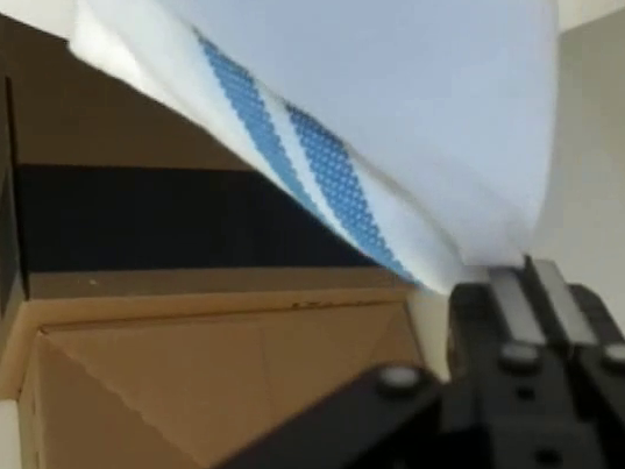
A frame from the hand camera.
Give me the direct distance from pixel (332,411) to pixel (552,452).
(A) 5.5cm
(B) 3.0cm
B
I'd like to know the distance between pixel (248,460) and pixel (496,301).
(A) 4.4cm
(B) 2.1cm
(C) 6.3cm
(D) 3.0cm
C
As seen in the photo, which lies farther from the camera: pixel (552,452) or pixel (220,327)?
(A) pixel (220,327)
(B) pixel (552,452)
A
What's the z-distance of pixel (332,411) from the camera?
(A) 24.5cm
(B) 11.3cm
B
Determine whether pixel (248,460) is located at a distance greater than 16cm from the camera.
(A) No
(B) Yes
A
Length of the straight line joining pixel (220,327) and pixel (411,234)?
(A) 212.6cm
(B) 403.2cm
(C) 112.1cm
(D) 59.1cm
C
Can you tell how far pixel (411,234) is from the camera?
(A) 33.9cm
(B) 70.8cm
(C) 147.7cm
(D) 16.2cm
D
Depth estimate for pixel (496,301), please.
(A) 30.9cm
(B) 15.0cm
B
